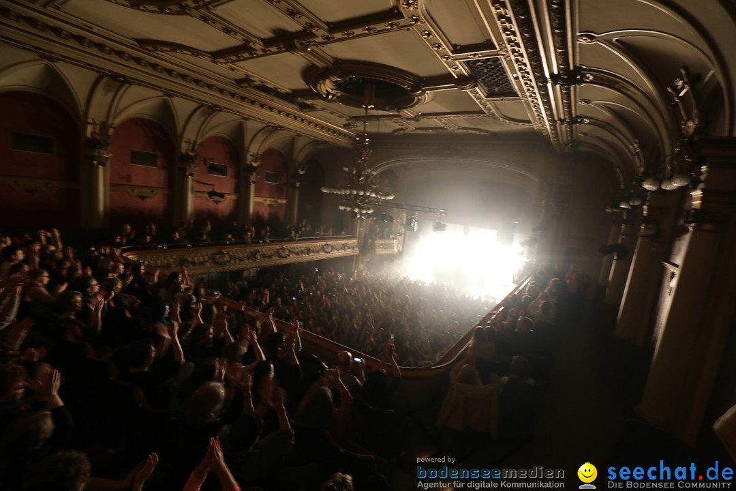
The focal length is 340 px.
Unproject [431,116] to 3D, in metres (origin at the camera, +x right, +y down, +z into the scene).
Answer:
(1.92, -3.88, 10.17)

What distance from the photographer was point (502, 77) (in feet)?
21.4

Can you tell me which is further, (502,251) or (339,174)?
(502,251)

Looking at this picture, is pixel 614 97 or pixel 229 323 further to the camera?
pixel 614 97

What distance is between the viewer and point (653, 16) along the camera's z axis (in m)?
3.71

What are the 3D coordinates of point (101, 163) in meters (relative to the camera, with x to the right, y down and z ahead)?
(-7.41, -2.29, 9.41)

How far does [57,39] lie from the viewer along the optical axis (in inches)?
255

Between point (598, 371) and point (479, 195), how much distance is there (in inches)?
471

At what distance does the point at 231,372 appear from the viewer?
2775mm

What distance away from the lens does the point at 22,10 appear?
5762mm

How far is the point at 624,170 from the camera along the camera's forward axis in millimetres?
9828

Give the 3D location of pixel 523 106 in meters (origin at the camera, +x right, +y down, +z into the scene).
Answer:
(3.87, -3.46, 8.44)

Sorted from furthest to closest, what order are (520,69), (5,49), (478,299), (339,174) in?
(339,174), (478,299), (5,49), (520,69)

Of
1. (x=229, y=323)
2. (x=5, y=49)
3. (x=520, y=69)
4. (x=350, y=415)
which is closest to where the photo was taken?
(x=350, y=415)

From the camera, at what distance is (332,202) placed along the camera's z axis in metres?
17.7

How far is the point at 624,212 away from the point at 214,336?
10.1 m

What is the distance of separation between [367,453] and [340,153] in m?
15.4

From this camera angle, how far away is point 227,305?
17.9 ft

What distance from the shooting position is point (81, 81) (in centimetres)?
838

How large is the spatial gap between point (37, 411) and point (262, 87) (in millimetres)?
9334

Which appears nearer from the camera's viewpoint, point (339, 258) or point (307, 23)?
point (307, 23)

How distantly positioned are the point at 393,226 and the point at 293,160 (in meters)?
6.43

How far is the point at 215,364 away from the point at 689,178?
4.94 meters
